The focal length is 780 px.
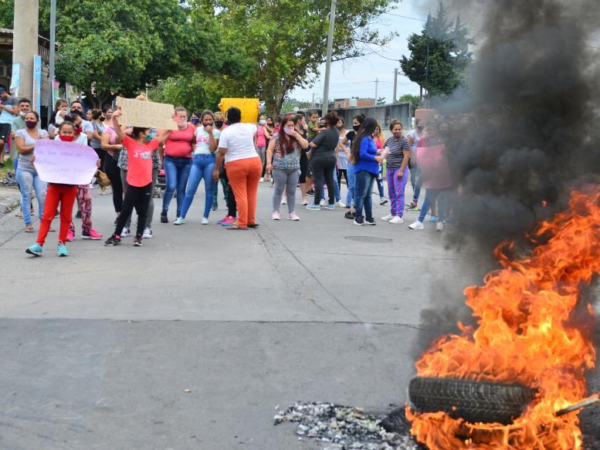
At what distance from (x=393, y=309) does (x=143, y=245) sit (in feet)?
13.6

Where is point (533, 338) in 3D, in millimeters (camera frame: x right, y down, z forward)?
(1245, 606, 4147)

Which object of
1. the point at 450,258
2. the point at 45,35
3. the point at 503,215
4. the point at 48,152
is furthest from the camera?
the point at 45,35

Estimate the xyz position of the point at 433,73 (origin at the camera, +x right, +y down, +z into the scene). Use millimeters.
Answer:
(1033, -1170, 6024)

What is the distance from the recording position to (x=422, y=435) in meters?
3.89

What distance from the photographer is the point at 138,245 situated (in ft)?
32.4

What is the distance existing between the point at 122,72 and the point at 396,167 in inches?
870

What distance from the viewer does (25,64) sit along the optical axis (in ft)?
62.8

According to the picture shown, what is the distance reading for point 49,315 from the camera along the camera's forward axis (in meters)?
6.27

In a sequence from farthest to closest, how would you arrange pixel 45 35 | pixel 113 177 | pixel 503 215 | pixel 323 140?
pixel 45 35 > pixel 323 140 > pixel 113 177 > pixel 503 215

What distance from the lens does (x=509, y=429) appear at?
3723 millimetres

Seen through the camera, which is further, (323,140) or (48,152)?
(323,140)

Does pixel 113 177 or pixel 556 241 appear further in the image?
pixel 113 177

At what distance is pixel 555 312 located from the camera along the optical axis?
4.17 metres

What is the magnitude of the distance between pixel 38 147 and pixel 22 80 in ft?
35.0

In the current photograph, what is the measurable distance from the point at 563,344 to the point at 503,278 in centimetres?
48

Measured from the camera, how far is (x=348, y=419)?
13.9ft

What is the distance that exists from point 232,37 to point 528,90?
122ft

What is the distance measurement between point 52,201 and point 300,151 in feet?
30.6

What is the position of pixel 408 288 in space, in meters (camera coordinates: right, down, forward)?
(1.09, 0.64, 7.86)

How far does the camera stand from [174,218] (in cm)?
1298

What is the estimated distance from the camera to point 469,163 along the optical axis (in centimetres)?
467
